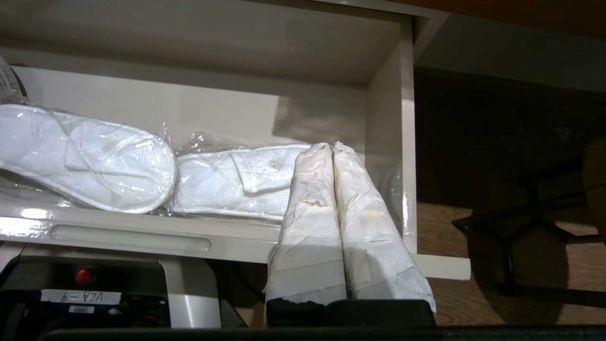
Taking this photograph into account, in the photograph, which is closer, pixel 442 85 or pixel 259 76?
pixel 259 76

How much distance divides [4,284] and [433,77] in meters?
1.224

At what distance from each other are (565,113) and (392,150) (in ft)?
3.555

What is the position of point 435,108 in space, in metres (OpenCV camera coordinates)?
(0.432, -0.215, 1.023)

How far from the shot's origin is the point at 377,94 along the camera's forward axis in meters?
0.474

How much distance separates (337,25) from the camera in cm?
39.8

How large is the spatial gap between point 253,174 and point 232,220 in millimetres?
75

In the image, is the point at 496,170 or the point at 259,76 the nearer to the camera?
the point at 259,76

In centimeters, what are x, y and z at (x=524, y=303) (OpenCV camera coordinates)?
(61.8, 36.9, 86.2)

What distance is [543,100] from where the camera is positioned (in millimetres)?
1091

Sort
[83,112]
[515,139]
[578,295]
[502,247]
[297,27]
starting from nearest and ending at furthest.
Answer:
[297,27]
[83,112]
[578,295]
[502,247]
[515,139]

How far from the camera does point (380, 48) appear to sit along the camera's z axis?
43.7 cm

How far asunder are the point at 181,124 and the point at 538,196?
1067 mm

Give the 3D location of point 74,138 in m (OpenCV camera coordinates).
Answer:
(-0.313, -0.047, 0.406)

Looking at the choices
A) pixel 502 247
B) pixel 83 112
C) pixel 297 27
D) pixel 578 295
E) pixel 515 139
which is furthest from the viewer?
pixel 515 139

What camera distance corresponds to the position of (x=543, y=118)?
106.0cm

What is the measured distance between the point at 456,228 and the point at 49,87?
997 mm

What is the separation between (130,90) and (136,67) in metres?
0.044

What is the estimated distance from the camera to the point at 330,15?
381mm

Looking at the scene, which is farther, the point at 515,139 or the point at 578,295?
the point at 515,139

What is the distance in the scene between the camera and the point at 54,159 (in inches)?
15.43

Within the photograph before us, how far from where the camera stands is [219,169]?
44.4cm

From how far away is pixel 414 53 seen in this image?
404mm
